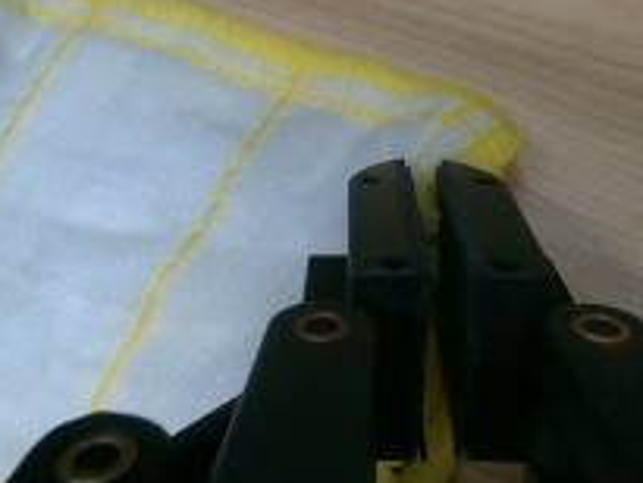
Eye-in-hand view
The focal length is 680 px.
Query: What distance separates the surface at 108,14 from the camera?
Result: ~12.8 centimeters
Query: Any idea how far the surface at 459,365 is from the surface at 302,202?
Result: ~3.4 centimeters
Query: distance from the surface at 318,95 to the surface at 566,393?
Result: ~6.6 centimeters
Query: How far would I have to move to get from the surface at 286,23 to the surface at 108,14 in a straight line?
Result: ~3.5 centimeters
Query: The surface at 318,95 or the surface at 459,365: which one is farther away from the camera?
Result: The surface at 318,95
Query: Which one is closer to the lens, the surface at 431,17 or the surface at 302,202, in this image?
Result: The surface at 302,202
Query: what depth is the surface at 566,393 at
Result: ~6.5 centimeters
